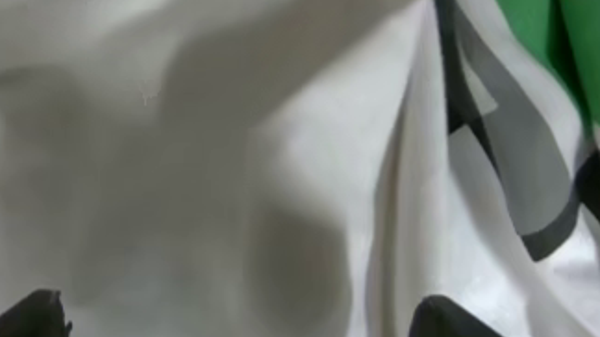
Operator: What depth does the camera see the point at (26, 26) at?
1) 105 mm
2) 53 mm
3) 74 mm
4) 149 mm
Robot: 1
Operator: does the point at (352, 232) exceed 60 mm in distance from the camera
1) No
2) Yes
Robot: 2
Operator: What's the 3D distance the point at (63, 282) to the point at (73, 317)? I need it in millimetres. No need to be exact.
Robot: 7 mm
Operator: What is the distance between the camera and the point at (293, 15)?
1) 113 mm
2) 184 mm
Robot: 1
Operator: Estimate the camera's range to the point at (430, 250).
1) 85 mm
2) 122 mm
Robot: 2
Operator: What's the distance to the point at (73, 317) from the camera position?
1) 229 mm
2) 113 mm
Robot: 2
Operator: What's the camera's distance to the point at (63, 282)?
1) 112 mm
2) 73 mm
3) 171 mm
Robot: 1
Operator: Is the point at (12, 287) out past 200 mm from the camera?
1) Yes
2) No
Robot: 2
